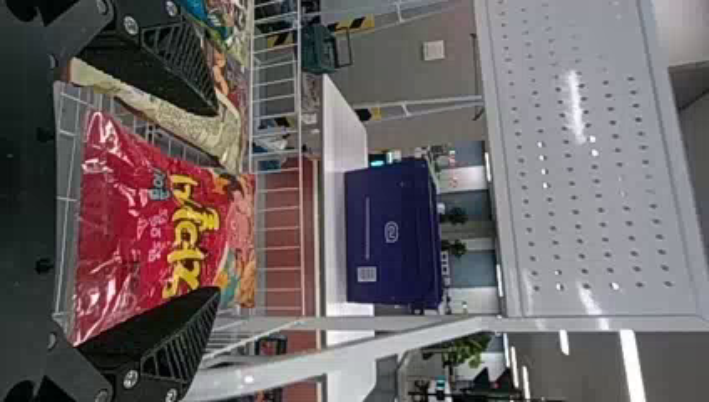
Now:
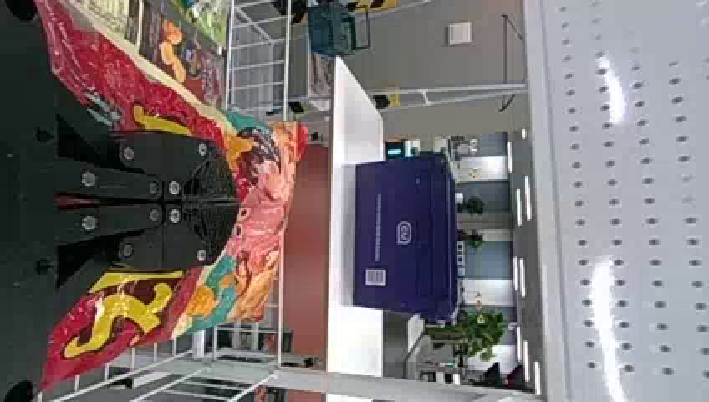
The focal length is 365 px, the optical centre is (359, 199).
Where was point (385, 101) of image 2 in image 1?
[367, 114]
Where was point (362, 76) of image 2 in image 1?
[346, 90]
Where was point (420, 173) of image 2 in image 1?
[404, 176]
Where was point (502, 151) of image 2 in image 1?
[480, 161]
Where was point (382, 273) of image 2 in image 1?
[372, 270]
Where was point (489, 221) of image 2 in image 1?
[471, 231]
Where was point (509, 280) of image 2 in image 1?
[493, 288]
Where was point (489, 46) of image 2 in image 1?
[461, 61]
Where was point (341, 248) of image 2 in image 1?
[335, 248]
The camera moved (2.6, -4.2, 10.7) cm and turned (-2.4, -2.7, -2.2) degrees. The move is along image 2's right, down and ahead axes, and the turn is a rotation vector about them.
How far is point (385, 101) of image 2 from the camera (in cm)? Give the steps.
Same point in image 1: (367, 114)
Lens distortion: small
Without the rotation = (367, 114) rotated by (2.4, 2.7, 2.2) degrees = (388, 98)
Disparity in x = 388 − 385 = 3 px, too small to triangulate
Estimated depth ≈ 221.5 cm
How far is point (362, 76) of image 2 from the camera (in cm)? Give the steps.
Same point in image 1: (346, 90)
Lens distortion: small
Without the rotation = (346, 90) rotated by (2.4, 2.7, 2.2) degrees = (368, 73)
Disparity in x = 368 − 362 = 6 px, too small to triangulate
Estimated depth ≈ 227.9 cm
